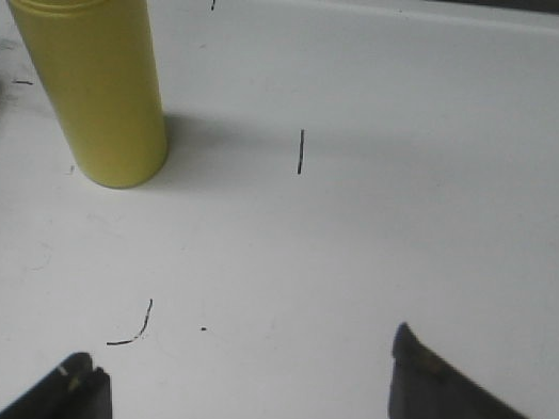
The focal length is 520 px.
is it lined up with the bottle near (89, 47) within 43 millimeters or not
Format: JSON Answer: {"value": false}
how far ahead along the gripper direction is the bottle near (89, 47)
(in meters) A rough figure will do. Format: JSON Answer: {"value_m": 0.16}
